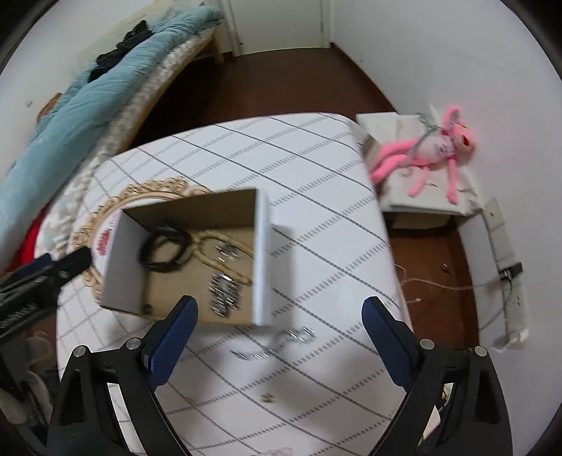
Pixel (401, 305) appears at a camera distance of 21 centimetres.
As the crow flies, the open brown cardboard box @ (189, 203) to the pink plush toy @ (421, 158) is 69 centimetres.
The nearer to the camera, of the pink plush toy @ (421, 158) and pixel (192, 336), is pixel (192, 336).
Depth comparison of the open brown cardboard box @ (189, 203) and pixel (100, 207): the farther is pixel (100, 207).
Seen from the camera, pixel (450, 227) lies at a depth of 62 centimetres.
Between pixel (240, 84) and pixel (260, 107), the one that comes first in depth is pixel (260, 107).
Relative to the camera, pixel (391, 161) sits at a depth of 56 centimetres.
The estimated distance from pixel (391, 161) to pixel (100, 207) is 75 centimetres.
